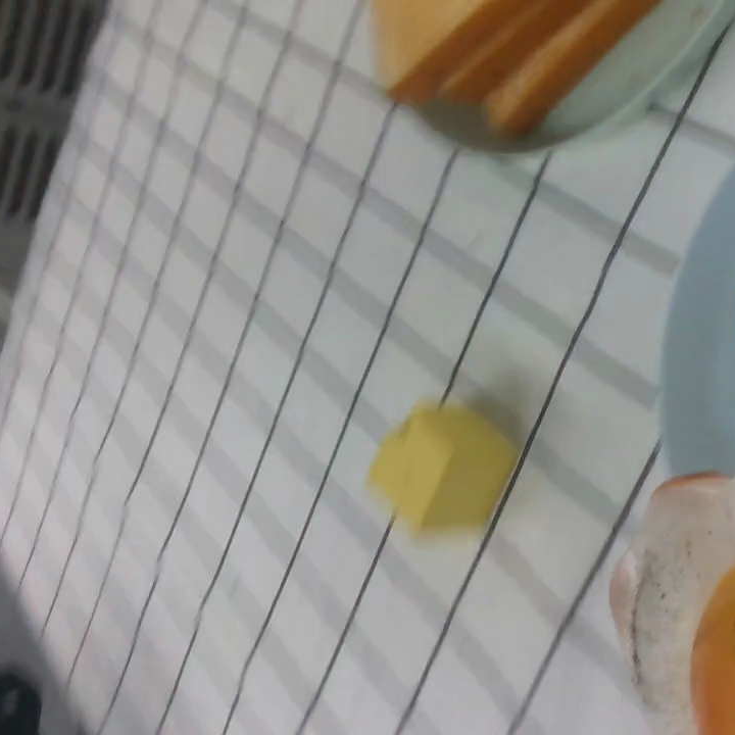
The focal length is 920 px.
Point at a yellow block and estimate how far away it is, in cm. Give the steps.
Position in the image: (440, 468)
Opposite edges: (412, 528), (470, 411)
Size in the image = √((470 − 412)² + (528 − 411)²) = 131 px
Physical size ≈ 5.0 cm
Distance from the camera = focal length × physical size ÷ size in the image = 920 × 5.0 ÷ 131 = 35.1 cm
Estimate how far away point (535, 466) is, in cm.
33.3
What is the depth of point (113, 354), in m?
0.581
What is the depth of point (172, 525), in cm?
51.3
